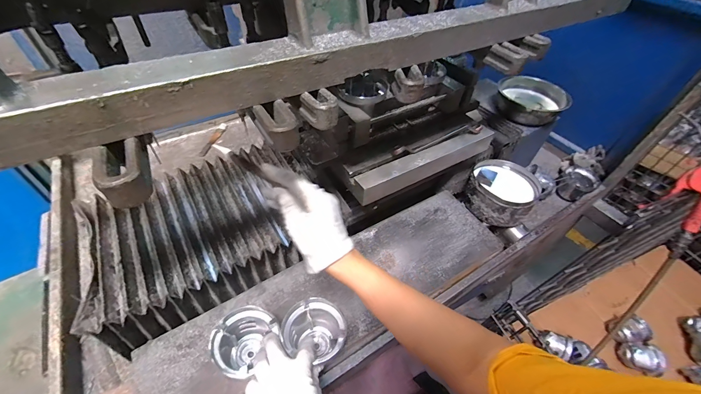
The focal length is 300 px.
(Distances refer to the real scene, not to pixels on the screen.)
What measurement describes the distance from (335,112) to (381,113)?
10.63 inches

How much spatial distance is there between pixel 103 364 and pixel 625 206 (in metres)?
1.941

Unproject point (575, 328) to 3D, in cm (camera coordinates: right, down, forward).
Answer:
(73.2, 42.9, 97.3)

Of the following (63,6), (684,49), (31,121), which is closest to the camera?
(31,121)

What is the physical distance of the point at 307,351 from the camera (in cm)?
39.7

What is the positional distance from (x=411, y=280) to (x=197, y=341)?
1.254 feet

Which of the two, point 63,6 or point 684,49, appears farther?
point 684,49

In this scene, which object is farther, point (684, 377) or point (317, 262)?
point (684, 377)

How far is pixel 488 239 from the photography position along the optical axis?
0.647 metres

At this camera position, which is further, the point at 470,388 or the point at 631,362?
the point at 631,362

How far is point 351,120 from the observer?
51.2cm

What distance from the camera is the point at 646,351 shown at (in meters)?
0.864

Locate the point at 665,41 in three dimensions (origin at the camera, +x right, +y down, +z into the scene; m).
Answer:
(0.719, -0.355, 0.682)

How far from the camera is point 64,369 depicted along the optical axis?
502 mm

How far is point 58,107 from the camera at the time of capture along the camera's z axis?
0.213m

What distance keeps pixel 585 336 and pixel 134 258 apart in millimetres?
1264

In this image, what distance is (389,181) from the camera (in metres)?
0.530

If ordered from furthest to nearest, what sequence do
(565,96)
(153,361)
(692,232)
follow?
(565,96), (692,232), (153,361)

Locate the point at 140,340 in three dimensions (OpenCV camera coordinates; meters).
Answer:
(-0.338, 0.231, 0.481)

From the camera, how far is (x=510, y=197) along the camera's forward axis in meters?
0.689

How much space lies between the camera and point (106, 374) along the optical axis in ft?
1.767

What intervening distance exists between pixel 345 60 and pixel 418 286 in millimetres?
422

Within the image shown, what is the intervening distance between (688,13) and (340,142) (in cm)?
82.5
